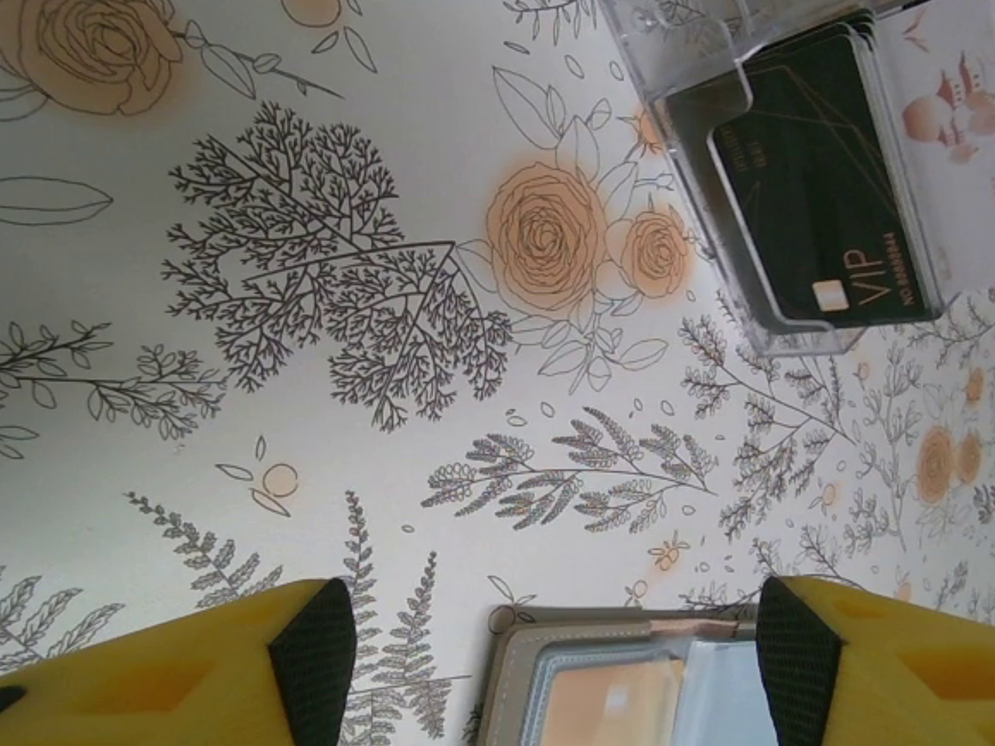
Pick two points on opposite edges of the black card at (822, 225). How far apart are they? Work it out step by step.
Actual size ≈ 9.1 cm
Edges: (780, 46), (846, 325)
Size in the image = sqrt((846 - 780)^2 + (325 - 46)^2) = 287 px
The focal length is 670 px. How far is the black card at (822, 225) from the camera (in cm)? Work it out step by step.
Depth = focal length * actual size / size in the image = 670 * 9.1 / 287 = 21.2 cm
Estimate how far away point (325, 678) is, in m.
0.084
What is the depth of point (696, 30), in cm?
21.0
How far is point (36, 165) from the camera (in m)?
0.115
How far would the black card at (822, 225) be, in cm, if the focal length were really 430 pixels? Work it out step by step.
Depth = focal length * actual size / size in the image = 430 * 9.1 / 287 = 13.6 cm
